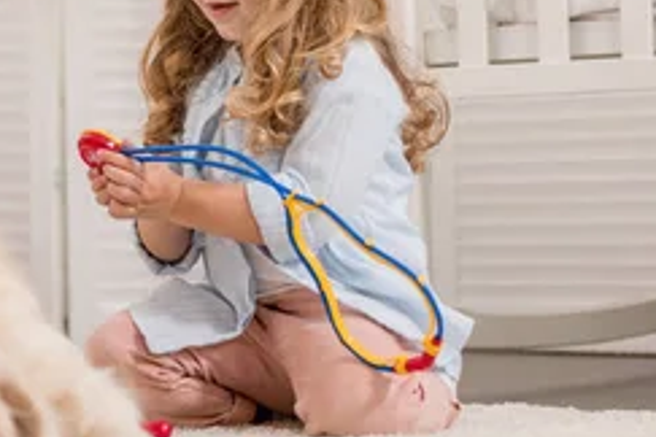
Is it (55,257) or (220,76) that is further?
(55,257)

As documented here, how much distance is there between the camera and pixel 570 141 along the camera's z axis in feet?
13.1

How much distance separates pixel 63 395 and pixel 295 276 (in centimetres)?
78

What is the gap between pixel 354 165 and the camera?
232 cm

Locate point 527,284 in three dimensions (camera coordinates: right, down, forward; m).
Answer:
(0.39, 0.13, 4.04)

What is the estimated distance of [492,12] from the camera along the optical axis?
2944 millimetres

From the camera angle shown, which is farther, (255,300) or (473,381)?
(473,381)

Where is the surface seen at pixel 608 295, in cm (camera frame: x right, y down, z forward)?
(54, 15, 398)

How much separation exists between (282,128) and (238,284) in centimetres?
22

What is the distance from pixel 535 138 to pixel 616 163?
174 millimetres

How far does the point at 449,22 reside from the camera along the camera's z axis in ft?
9.85

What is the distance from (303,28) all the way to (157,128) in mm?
259

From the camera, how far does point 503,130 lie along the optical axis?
4068 mm

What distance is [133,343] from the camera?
2.45 metres

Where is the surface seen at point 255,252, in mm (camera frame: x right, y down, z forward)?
(-88, 41, 2466)

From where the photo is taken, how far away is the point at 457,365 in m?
2.47

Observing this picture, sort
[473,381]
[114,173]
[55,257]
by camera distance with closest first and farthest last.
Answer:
1. [114,173]
2. [473,381]
3. [55,257]

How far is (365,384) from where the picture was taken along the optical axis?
2.29 meters

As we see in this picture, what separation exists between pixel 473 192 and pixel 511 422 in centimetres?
173

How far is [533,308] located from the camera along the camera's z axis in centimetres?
402

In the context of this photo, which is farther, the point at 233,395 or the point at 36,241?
the point at 36,241

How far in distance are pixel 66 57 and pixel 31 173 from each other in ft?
0.77

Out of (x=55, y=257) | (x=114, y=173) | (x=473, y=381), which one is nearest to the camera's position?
(x=114, y=173)
